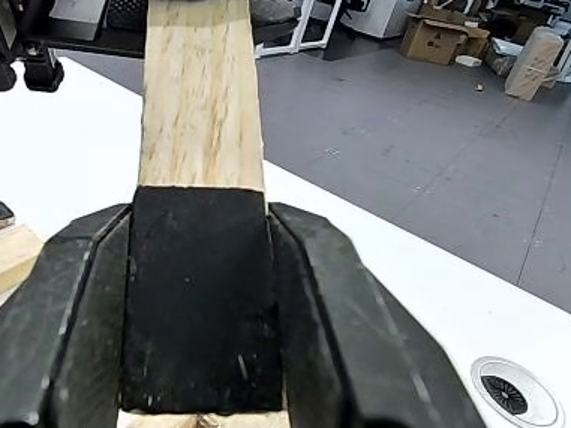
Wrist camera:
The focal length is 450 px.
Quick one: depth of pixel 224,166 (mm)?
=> 98 mm
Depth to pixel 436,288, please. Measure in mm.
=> 426 mm
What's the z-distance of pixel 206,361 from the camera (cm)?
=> 8.0 cm
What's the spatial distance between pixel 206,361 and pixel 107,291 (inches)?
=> 0.9 in
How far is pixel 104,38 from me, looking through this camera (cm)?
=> 13.4 cm
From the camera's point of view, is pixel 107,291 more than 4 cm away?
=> Yes
